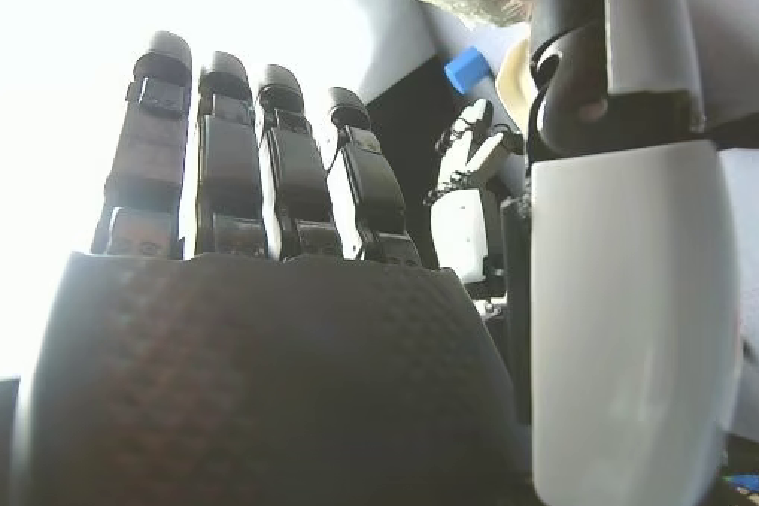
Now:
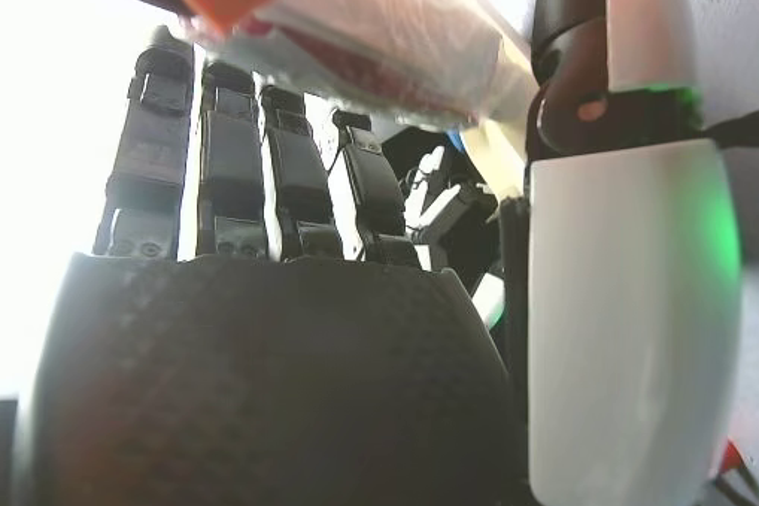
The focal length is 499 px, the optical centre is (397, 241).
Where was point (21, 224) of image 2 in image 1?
[41, 201]
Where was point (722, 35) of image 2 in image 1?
out of view
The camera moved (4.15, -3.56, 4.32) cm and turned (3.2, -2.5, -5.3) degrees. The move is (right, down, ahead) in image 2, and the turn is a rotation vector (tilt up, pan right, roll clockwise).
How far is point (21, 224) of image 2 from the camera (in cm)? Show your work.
Same point in image 1: (41, 201)
Lens distortion: too large to triangulate
Depth by eye ≈ 59.0 cm
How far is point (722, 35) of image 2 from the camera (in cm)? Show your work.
Same point in image 1: out of view, so can't triangulate
Depth by eye ≈ 13.9 cm
